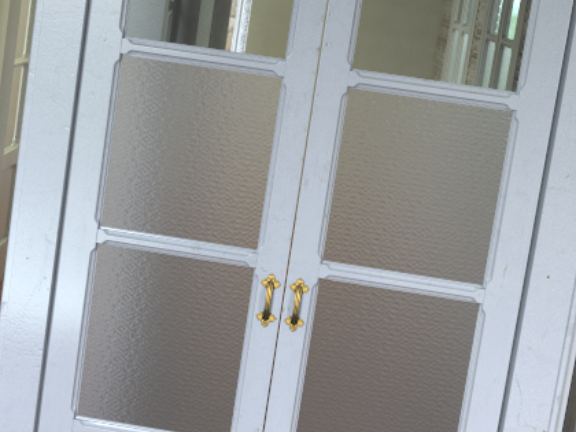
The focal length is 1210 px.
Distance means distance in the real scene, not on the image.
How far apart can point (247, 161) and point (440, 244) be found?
0.46 metres

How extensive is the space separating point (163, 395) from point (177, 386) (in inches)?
1.6

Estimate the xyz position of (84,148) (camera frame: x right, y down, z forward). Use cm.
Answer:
(-45, -15, 268)

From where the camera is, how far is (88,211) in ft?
8.88

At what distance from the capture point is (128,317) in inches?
109

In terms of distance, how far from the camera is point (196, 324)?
2764mm

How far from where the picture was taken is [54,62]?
263cm

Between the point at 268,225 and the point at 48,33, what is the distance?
0.64 meters

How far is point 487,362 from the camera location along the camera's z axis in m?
2.75

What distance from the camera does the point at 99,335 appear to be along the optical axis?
9.11ft

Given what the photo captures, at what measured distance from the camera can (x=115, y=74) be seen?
2.65 m

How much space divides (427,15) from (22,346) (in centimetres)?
117

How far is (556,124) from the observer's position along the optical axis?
2.65m

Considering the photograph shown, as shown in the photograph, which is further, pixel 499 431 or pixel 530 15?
pixel 499 431

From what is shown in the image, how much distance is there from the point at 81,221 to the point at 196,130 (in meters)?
0.33

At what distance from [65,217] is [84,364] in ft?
1.14

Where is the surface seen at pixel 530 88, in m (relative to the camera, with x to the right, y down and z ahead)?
(0.52, -0.27, 2.63)

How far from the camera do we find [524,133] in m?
2.65

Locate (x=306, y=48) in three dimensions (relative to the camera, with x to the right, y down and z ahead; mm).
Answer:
(40, -363, 2623)
